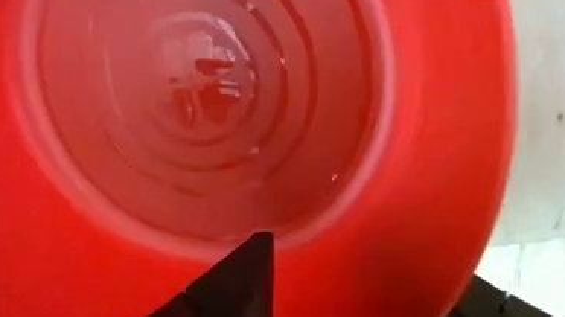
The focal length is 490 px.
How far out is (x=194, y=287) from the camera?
0.08 meters

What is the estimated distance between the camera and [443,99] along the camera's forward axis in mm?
85

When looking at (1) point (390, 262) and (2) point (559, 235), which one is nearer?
(1) point (390, 262)

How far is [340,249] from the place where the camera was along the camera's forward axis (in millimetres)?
103

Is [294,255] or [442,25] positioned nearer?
[442,25]

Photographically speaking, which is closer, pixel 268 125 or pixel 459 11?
pixel 459 11

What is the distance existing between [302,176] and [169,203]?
33 mm

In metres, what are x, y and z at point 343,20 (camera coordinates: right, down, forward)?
(0.012, -0.028, 0.100)

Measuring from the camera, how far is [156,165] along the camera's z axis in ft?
0.38

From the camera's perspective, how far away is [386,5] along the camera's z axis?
9.5 cm

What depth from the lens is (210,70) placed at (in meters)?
0.11

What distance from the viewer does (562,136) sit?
0.10m

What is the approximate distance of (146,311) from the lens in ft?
0.35

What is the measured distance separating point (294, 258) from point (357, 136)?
0.03 meters

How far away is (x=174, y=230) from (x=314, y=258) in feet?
0.12

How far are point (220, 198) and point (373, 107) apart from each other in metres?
0.04

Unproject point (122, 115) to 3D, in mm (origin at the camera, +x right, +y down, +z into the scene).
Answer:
(-37, -10, 115)

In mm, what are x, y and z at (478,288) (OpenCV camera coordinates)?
(30, 20, 75)

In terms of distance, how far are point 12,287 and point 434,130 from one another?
91 millimetres

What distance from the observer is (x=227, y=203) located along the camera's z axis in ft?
0.38
